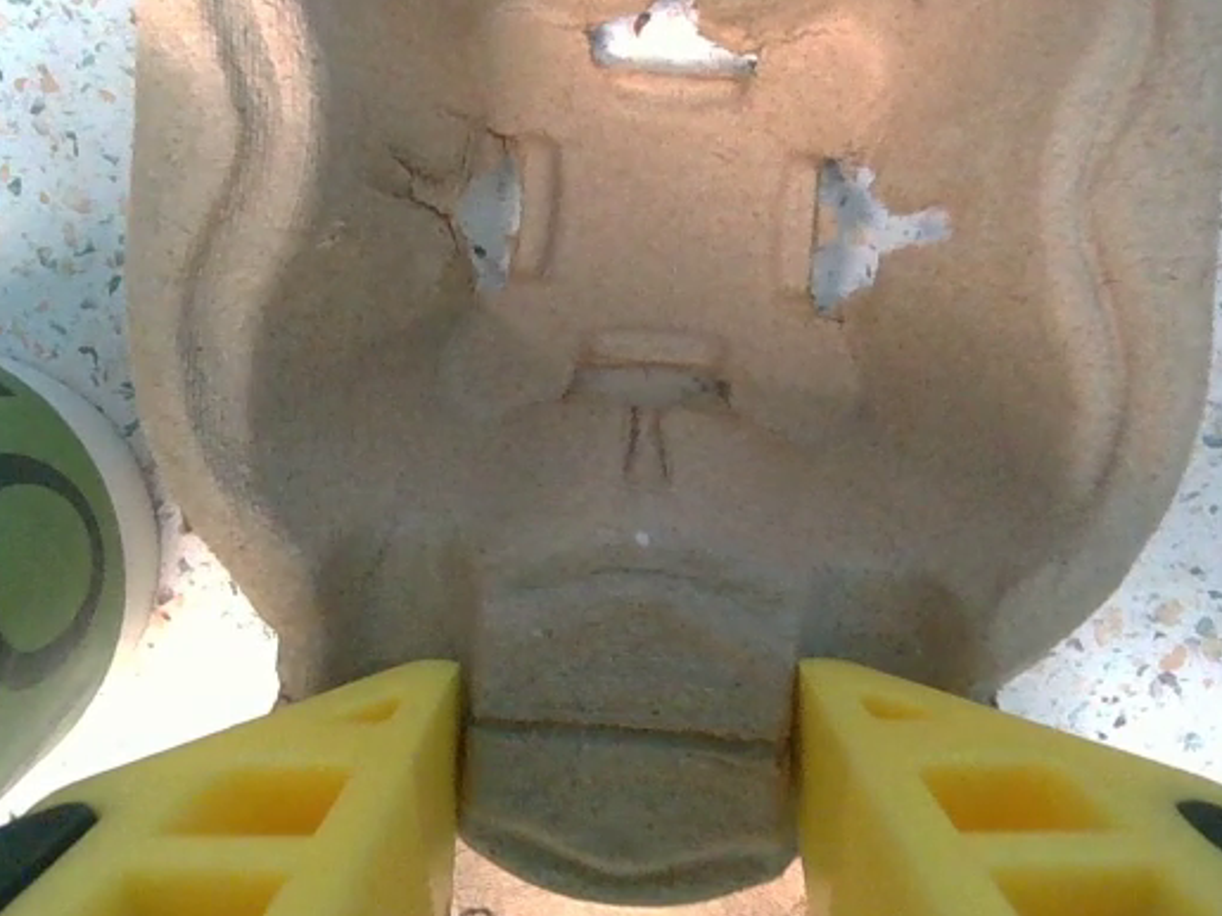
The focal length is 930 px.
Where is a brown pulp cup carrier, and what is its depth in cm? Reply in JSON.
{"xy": [675, 200], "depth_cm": 13.0}
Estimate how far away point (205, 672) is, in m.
0.142
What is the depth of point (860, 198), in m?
0.133
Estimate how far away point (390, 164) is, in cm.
10.7
